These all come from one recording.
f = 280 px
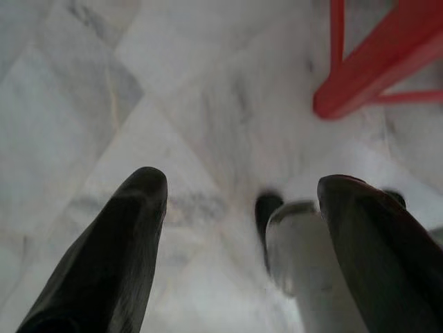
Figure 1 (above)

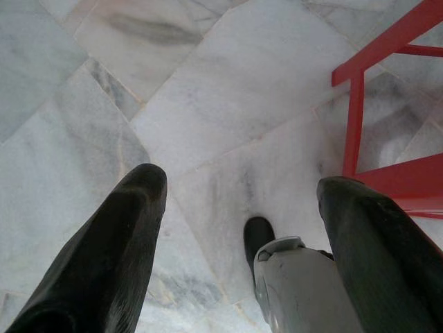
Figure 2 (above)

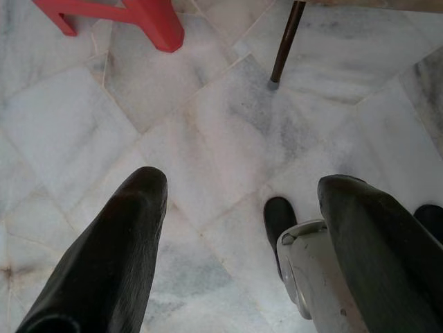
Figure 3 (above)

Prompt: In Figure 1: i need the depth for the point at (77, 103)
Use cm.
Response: Approximately 68.0 centimetres

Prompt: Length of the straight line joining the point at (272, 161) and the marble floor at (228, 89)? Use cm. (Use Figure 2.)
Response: Approximately 19.9 centimetres

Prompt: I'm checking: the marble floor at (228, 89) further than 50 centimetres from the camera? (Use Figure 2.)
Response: Yes

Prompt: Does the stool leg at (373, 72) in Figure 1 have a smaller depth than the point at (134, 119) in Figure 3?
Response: Yes

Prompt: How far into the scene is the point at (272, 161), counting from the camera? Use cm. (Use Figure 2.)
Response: Approximately 64.3 centimetres

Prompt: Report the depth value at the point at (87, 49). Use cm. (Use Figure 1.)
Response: Approximately 67.6 centimetres

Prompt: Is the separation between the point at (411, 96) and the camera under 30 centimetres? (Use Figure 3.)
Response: No

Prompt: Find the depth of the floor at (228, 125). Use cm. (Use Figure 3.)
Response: Approximately 65.8 centimetres

